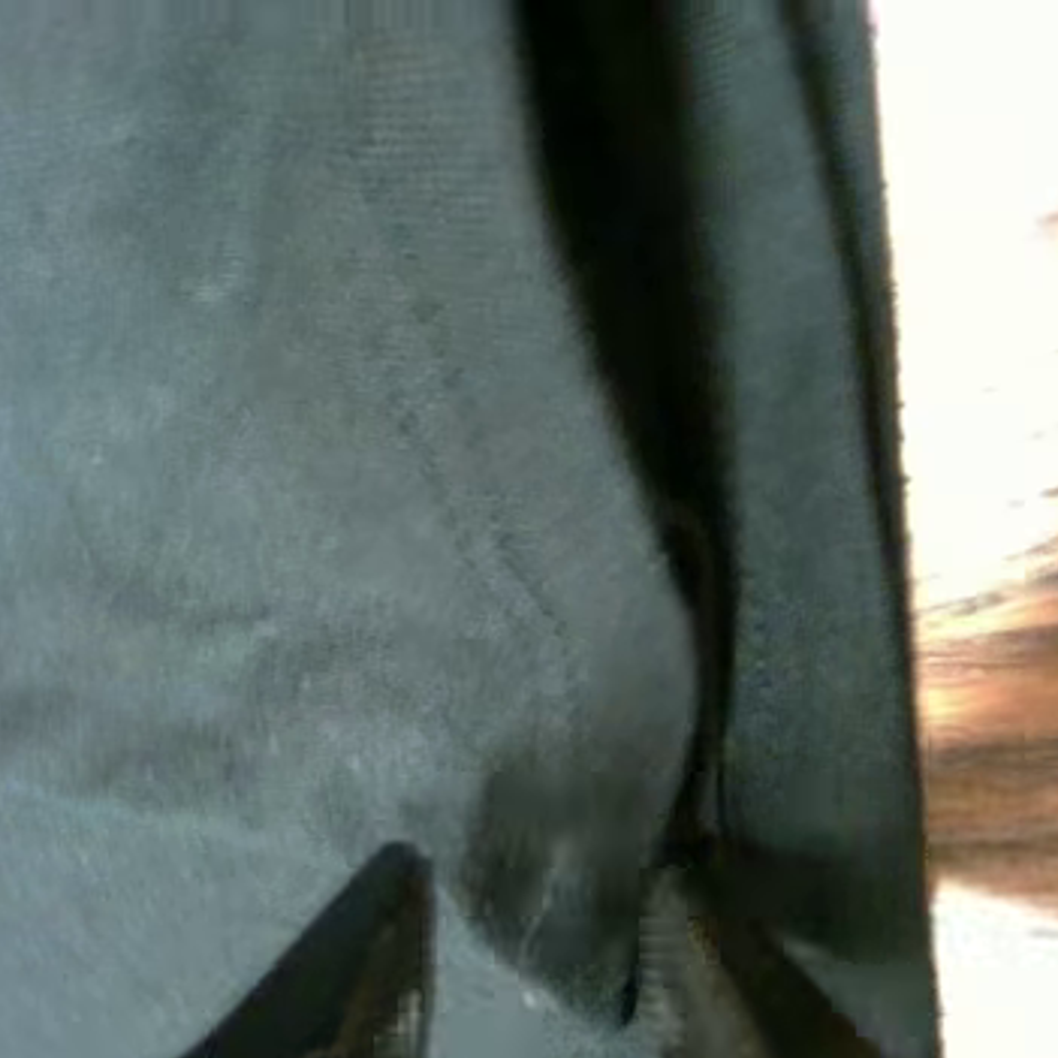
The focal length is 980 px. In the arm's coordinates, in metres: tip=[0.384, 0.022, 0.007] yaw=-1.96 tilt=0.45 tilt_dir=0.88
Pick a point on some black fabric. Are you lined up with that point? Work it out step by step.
Black fabric: at (182, 544)
Spot straight below the gripper: (586, 824)
Offset right in the picture ≈ -0.056 m
Offset up in the picture ≈ 0.024 m
Picture right, in the arm's axes = (cos(yaw), sin(yaw)) = (cos(-1.96), sin(-1.96)) = (-0.379, -0.925)
Picture up, in the arm's axes = (-sin(yaw), cos(yaw)) = (0.925, -0.379)
Move = offset right · picture right + offset up · picture up = -0.056 · (-0.379, -0.925) + 0.024 · (0.925, -0.379) = (0.043, 0.043) m
Goal = tip + move = (0.384, 0.022) + (0.043, 0.043) = (0.427, 0.065) m
Length of the move = √(0.043² + 0.043²) = 0.061 m
Lined up (within 0.02 m)? 0.061 ≥ 0.02, so no
